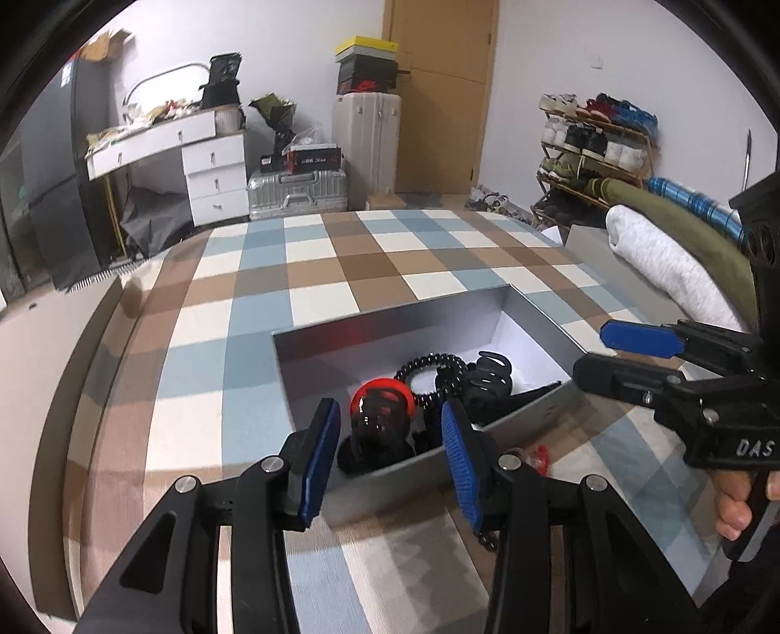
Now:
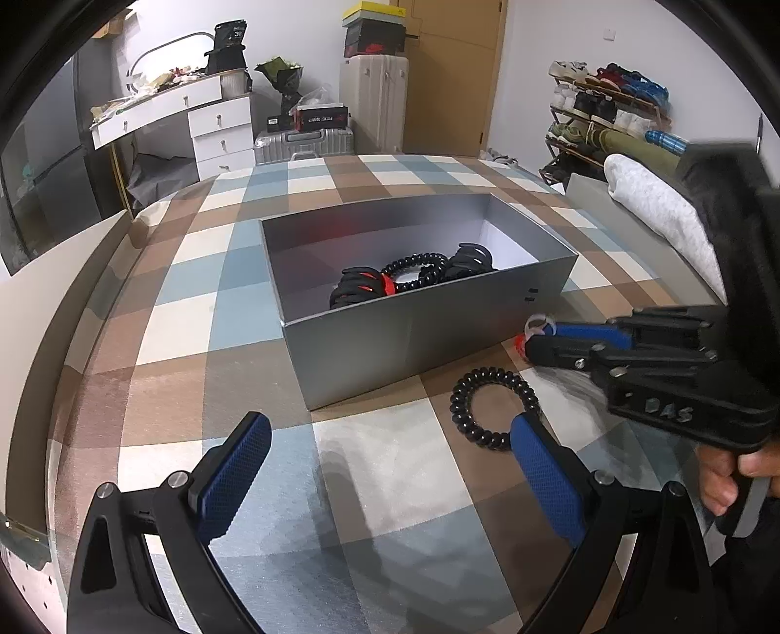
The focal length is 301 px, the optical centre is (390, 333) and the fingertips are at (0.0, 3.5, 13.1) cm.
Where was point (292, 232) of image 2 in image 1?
[304, 342]
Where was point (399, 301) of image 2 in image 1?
[429, 460]
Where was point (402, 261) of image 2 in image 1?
[418, 361]
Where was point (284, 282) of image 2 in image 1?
[295, 390]
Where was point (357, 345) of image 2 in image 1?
[386, 490]
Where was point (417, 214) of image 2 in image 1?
[433, 316]
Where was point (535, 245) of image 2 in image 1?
[551, 344]
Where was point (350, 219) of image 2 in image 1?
[364, 327]
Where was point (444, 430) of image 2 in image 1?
[466, 545]
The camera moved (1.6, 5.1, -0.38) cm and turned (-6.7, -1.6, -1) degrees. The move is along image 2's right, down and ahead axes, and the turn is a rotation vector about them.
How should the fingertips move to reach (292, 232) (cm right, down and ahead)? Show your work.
In image 1: (304, 342)
Lens distortion: too large to triangulate
Depth ≈ 17.4 cm
Right of the camera ≈ -6.1 cm
Down from the camera ≈ -6.3 cm
Offset = (right, down, depth) − fingertips = (-6.1, -6.3, 17.4) − (0.0, 3.5, 13.1) = (-6.1, -9.8, 4.3) cm
Between the fingers? no
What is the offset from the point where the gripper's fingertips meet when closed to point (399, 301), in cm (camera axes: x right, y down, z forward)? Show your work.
In image 1: (429, 460)
Lens distortion: small
With the camera's turn undone = (429, 460) rotated by (6.7, 1.6, 1) degrees = (434, 421)
Disparity in y = 421 − 301 = 120 px
Pixels from centre = 421 − 333 = 88 px
Depth = (focal length × move down − pixels from centre × move ahead) ÷ disparity = (301 × 5.1 − 88 × (-0.38)) ÷ 120 = (1535.1 − (-33.44)) ÷ 120 = 1568.54 ÷ 120 = 13.1 cm
Right of the camera = (x − centre x) × depth ÷ focal length = (399 − 390) × 13.1 ÷ 301 = 0.4 cm
Down from the camera = (y − centre y) × depth ÷ focal length = (301 − 333) × 13.1 ÷ 301 = -1.4 cm
Offset = (right, down, depth) − fingertips = (0.4, -1.4, 13.1) − (0.0, 3.5, 13.1) = (0.4, -4.9, 0.0) cm
Between the fingers? no
